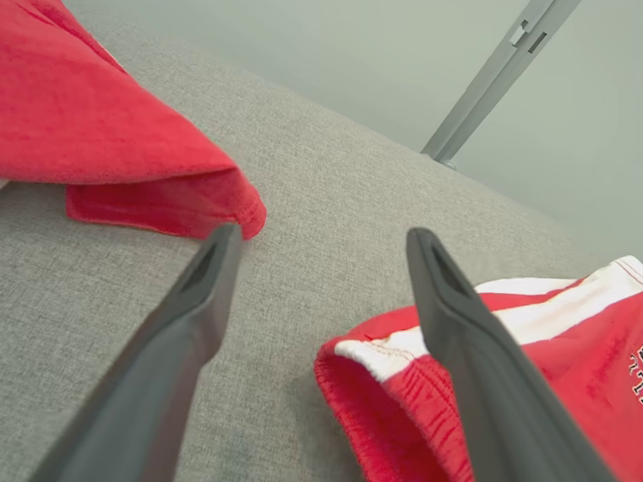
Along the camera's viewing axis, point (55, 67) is 5.9 in out.
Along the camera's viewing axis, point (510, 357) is 2.8 in out.
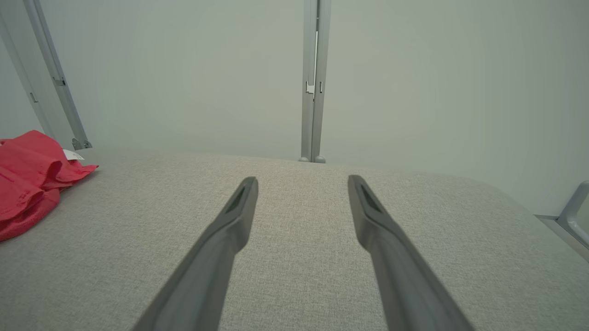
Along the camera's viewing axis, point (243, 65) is 27.6 in out.
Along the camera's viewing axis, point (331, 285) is 8.9 in out.
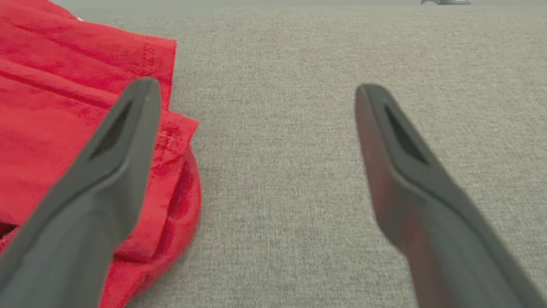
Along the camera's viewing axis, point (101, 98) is 9.2 in out.
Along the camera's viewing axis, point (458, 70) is 14.1 in out.
